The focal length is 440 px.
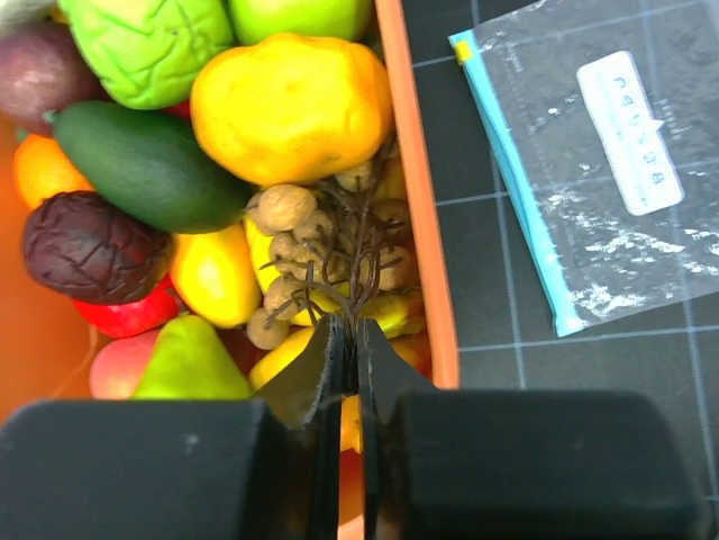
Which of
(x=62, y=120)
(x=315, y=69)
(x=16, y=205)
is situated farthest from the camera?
(x=16, y=205)

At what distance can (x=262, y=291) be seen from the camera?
0.930ft

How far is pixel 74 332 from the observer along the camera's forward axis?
0.304 meters

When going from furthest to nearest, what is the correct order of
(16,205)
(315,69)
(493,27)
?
(493,27) > (16,205) > (315,69)

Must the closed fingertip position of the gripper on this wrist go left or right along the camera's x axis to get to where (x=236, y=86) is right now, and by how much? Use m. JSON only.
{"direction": "left", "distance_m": 0.048}

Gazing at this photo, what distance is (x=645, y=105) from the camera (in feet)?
0.960

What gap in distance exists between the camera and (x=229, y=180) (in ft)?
0.746

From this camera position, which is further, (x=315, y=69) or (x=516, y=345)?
(x=516, y=345)

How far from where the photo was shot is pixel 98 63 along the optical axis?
7.16 inches

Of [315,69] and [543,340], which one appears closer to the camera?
[315,69]

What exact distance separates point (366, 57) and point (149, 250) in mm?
150

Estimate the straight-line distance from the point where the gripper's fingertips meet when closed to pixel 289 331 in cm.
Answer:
10.8

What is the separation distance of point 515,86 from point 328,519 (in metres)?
0.316

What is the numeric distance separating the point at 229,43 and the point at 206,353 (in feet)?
0.545

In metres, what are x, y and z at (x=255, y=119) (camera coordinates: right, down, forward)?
(-0.043, -0.062, 0.178)

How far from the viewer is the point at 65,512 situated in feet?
0.094

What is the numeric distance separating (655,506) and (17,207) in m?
0.354

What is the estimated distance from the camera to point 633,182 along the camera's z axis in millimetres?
293

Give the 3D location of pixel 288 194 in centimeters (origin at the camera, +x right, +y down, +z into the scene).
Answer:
(-3.2, -3.5, 19.6)

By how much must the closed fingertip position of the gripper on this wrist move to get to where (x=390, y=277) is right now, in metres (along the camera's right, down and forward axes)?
(0.016, -0.016, 0.046)

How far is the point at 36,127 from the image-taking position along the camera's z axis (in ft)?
0.722

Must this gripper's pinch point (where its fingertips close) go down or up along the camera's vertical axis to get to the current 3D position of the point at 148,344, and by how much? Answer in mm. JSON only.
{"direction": "down", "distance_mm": 29}

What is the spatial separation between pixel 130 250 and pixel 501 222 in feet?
0.781

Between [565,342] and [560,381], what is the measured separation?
0.028m

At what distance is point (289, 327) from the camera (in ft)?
0.816

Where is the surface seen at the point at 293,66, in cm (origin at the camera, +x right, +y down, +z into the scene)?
(-2.7, -8.3, 17.7)
